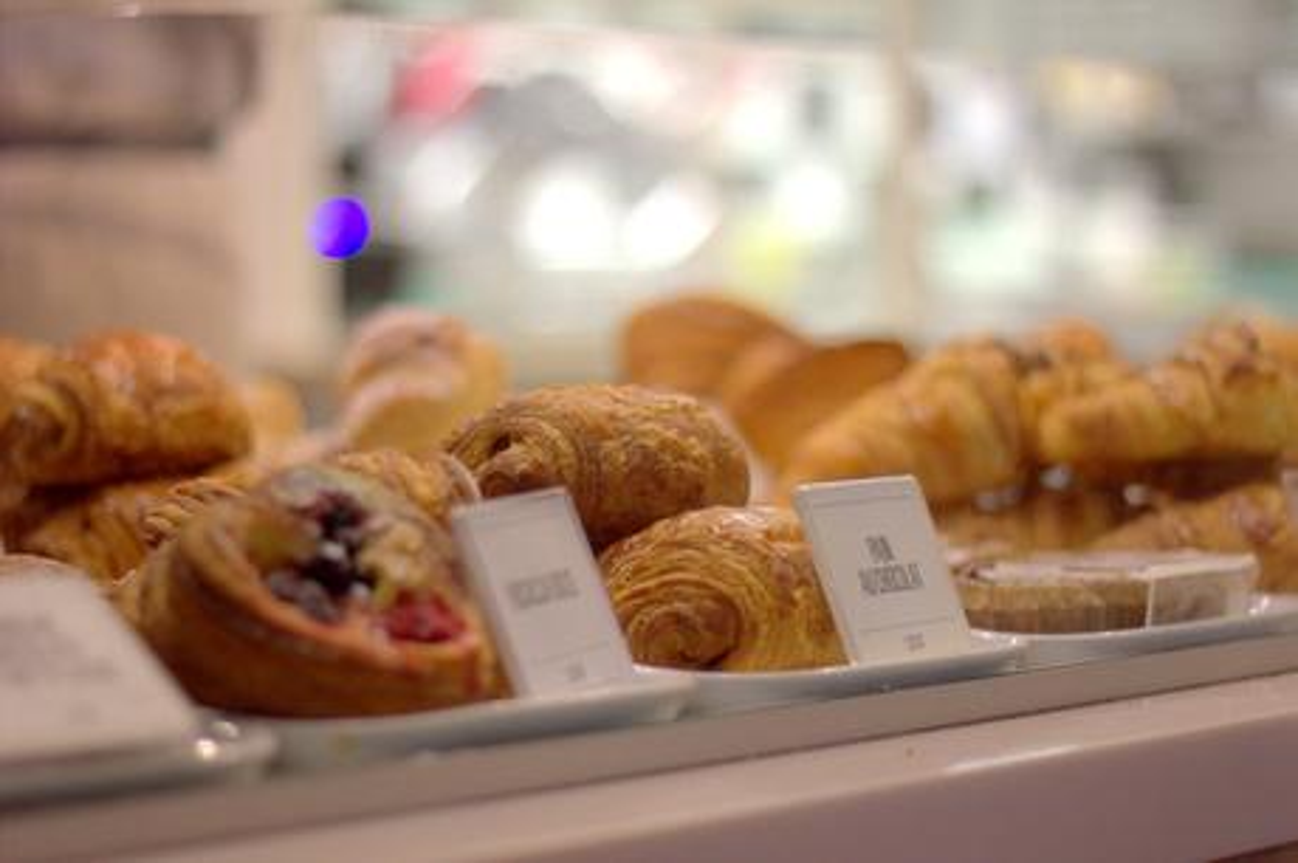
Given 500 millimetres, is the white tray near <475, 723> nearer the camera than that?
Nope.
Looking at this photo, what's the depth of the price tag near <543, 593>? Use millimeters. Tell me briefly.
1070 millimetres, roughly.
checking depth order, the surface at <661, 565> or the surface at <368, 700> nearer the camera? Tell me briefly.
The surface at <368, 700>.
